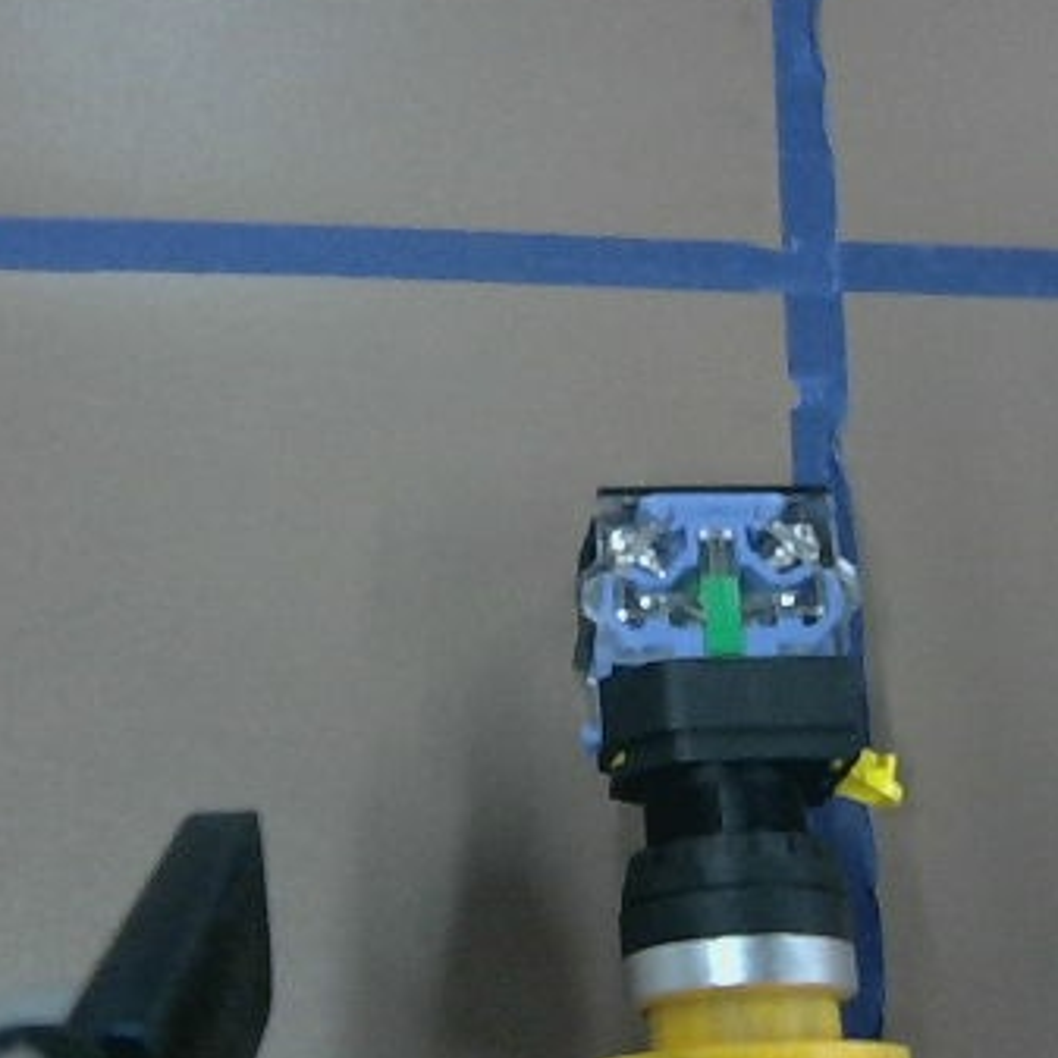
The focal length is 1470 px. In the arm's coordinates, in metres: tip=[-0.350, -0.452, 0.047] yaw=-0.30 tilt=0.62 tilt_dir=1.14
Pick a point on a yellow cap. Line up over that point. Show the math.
Yellow cap: at (742, 1047)
Where the gripper would land: (678, 887)
Offset right in the picture: about 0.007 m
Offset up in the picture: about -0.019 m
Picture right, in the arm's axes = (cos(yaw), sin(yaw)) = (cos(-0.30), sin(-0.30)) = (0.955, -0.296)
Picture up, in the arm's axes = (-sin(yaw), cos(yaw)) = (0.296, 0.955)
Move = offset right * picture right + offset up * picture up = 0.007 * (0.955, -0.296) + (-0.019) * (0.296, 0.955) = (0.001, -0.020) m
Target = tip + move = (-0.350, -0.452) + (0.001, -0.020) = (-0.349, -0.472) m
Length of the move = sqrt(0.001^2 + (-0.020)^2) = 0.02002 m
Lined up before moving (within 0.02 m)? 0.02002 >= 0.02, so no
